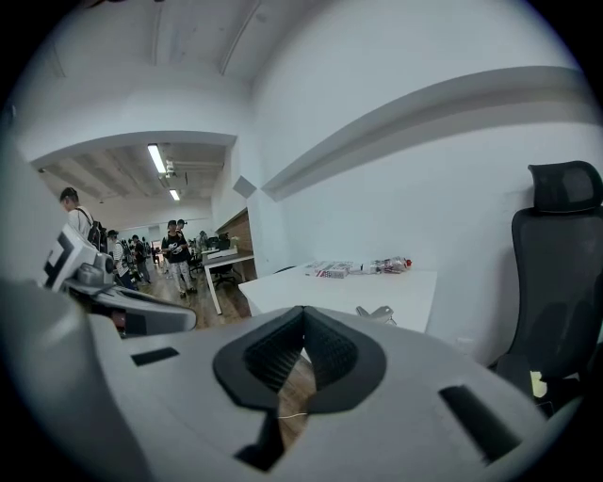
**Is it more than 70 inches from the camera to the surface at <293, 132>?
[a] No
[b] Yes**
a

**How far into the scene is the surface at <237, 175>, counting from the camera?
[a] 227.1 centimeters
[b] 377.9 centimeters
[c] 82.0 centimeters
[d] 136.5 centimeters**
d

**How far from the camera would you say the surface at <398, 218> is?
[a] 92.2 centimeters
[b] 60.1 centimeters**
b

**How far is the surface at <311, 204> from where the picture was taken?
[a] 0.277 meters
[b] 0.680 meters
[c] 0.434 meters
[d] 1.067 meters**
d

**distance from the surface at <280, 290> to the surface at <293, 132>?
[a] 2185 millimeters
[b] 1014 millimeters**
b

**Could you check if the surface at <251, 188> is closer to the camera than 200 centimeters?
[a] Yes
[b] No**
a

